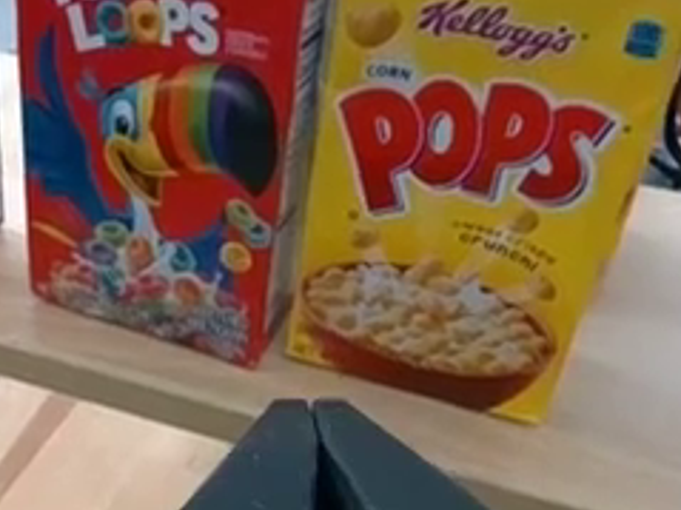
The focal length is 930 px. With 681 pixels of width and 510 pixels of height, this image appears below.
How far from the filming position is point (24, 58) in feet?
0.742

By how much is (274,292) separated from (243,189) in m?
0.033

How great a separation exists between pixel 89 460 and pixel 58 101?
9.06 inches

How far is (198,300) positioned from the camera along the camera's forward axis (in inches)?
9.73

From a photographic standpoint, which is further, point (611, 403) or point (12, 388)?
point (12, 388)

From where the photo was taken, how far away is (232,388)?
0.812 ft

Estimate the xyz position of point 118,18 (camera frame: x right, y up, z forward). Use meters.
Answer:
(-0.053, 0.056, 0.215)

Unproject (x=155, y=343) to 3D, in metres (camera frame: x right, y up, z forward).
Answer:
(-0.053, -0.025, 0.257)

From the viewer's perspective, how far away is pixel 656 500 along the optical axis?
23.9cm

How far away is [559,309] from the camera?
235 millimetres

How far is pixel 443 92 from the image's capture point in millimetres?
215

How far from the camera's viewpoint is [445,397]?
255mm

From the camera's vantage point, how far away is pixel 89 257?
25.1 cm

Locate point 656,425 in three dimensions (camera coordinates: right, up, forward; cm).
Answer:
(8.6, -4.7, 26.3)

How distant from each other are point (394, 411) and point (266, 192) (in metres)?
0.070

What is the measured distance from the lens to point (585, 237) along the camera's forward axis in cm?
22.4

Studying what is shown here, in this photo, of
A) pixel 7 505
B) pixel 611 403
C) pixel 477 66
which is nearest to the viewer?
pixel 477 66

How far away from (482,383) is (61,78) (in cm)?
13.4

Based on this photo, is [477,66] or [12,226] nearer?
[477,66]

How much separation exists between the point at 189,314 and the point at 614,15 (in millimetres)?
128

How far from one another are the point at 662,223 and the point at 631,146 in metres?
0.169

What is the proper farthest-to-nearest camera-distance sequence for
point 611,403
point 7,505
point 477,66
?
point 7,505, point 611,403, point 477,66

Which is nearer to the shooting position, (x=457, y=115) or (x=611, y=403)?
(x=457, y=115)
